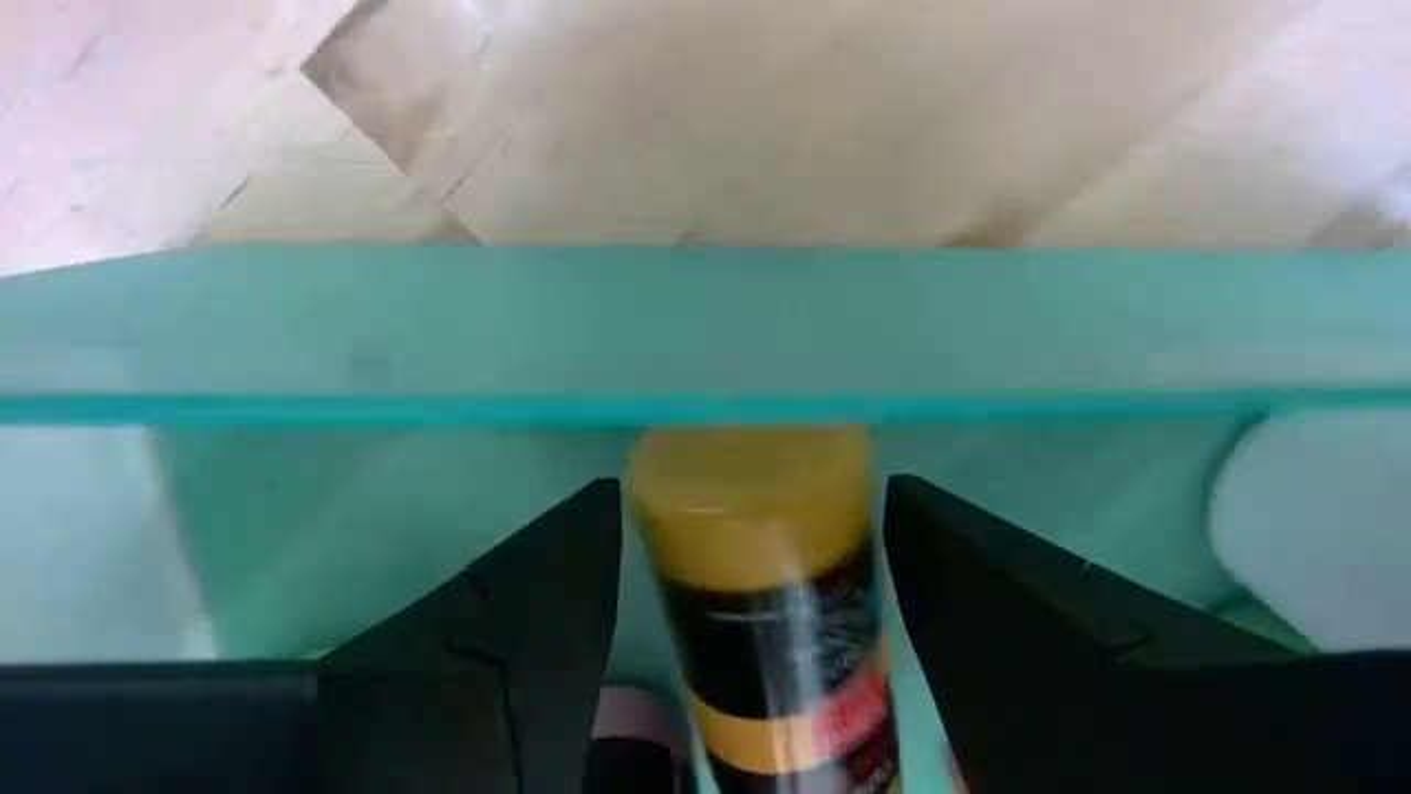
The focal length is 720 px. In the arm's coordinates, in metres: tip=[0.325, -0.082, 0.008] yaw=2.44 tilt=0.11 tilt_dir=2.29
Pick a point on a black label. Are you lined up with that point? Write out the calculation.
Black label: pixel (761, 645)
Where the gripper would land: (771, 514)
Gap right in the image ≈ -0.005 m
Gap up in the image ≈ -0.003 m
Image right, in the arm's axes = (cos(yaw), sin(yaw)) = (cos(2.44), sin(2.44)) = (-0.764, 0.645)
Image up, in the arm's axes = (-sin(yaw), cos(yaw)) = (-0.645, -0.764)
Move = gap right × image right + gap up × image up = -0.005 × (-0.764, 0.645) + (-0.003) × (-0.645, -0.764) = (0.006, -0.001) m
Goal = tip + move = (0.325, -0.082) + (0.006, -0.001) = (0.331, -0.083) m
Length of the move = √(0.006² + (-0.001)²) = 0.006 m
Lined up (within 0.02 m)? 0.006 < 0.02, so yes
